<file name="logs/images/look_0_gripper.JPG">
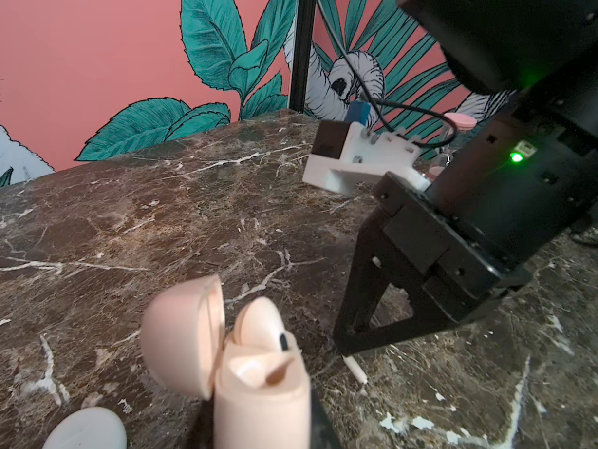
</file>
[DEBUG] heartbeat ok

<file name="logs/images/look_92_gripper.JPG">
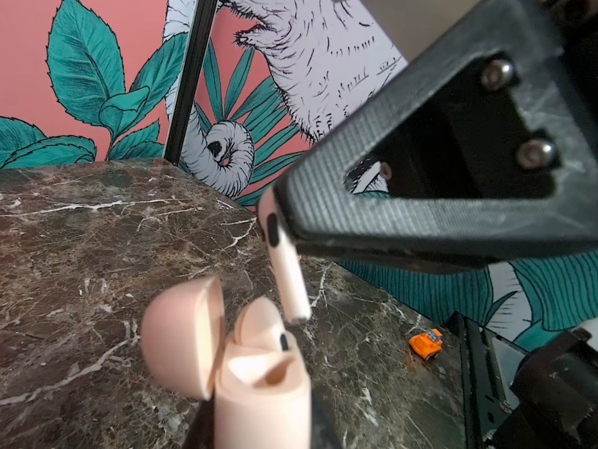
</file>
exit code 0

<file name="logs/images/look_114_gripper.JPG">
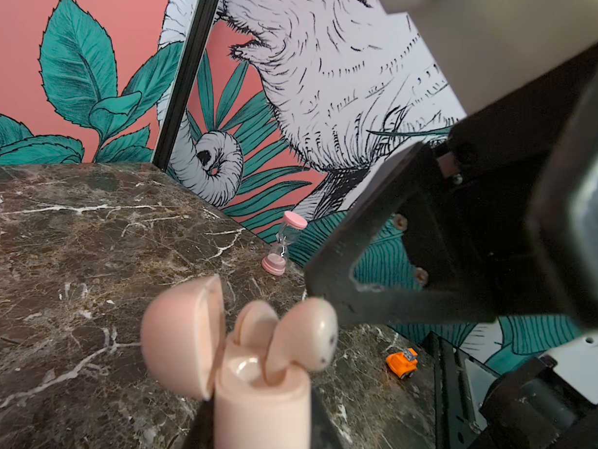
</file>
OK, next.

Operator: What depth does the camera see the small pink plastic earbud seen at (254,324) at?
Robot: 0.084 meters
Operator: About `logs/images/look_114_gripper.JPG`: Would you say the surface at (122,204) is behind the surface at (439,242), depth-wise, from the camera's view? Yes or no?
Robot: yes
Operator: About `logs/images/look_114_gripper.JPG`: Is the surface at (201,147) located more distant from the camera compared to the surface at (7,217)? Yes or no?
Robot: yes
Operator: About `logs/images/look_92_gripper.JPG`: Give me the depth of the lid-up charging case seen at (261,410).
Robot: 0.063 meters
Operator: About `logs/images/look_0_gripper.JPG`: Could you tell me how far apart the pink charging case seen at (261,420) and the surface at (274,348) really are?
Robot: 0.017 meters
